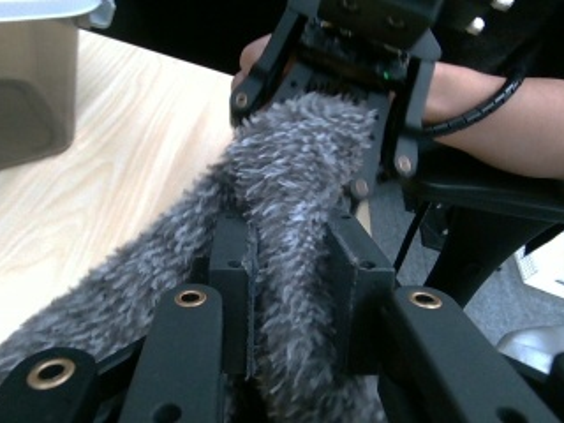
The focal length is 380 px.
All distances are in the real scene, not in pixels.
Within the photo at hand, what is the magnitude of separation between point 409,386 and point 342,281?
2.4cm

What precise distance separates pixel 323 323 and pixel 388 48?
133 millimetres

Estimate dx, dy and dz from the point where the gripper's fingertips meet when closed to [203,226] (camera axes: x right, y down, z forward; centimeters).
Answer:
(-2.4, -0.3, 0.1)

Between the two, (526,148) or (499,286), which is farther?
(499,286)

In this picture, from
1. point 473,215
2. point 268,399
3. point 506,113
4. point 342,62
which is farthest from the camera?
point 473,215

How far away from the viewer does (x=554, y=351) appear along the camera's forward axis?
0.366m

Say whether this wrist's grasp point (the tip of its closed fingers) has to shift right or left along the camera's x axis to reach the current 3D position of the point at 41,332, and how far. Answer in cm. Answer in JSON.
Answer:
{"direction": "left", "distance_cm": 6.1}

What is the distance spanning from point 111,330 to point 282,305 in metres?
0.048

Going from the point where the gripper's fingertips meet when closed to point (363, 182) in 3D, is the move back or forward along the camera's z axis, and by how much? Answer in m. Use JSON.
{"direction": "forward", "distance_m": 0.040}

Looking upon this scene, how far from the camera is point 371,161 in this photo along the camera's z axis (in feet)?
0.517

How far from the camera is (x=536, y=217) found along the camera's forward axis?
1.301 feet

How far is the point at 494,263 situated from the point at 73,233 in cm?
45.7

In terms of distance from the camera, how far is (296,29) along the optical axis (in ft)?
0.564

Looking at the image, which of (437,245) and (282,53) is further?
(437,245)

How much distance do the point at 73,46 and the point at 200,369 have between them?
0.895ft

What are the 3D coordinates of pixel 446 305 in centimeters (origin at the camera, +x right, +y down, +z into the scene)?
(3.0, 1.7, 7.3)

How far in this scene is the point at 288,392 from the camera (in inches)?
3.19

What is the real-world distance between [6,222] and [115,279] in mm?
188

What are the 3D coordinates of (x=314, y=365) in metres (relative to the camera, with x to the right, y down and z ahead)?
(0.007, 0.033, 0.083)

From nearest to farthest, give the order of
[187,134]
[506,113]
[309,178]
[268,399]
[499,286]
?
1. [268,399]
2. [309,178]
3. [506,113]
4. [187,134]
5. [499,286]

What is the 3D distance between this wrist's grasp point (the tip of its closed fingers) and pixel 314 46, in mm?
94

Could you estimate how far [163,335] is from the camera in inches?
2.35

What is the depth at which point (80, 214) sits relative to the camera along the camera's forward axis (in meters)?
0.269

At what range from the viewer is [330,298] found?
0.090 metres

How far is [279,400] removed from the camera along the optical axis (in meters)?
0.081

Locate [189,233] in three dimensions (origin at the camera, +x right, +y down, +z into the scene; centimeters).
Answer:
(-2.8, 0.7, 11.5)

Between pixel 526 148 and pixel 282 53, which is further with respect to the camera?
pixel 526 148
